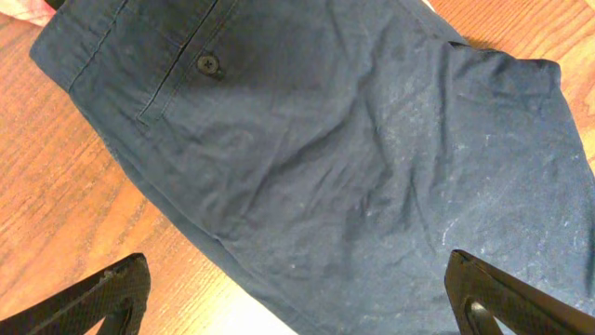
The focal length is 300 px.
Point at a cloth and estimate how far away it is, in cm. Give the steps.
Location: (346, 147)
Opposite edges: (123, 167), (588, 167)
Span in the image = 588 − 123 = 465 px
True span ≈ 39.7 cm
Distance = focal length × true span / span in the image = 300 × 39.7 / 465 = 25.6 cm
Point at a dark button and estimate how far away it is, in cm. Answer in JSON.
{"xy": [207, 60], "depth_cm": 23.6}
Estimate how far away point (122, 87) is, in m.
0.237
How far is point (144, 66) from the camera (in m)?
0.235
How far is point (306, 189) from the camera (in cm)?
24.9
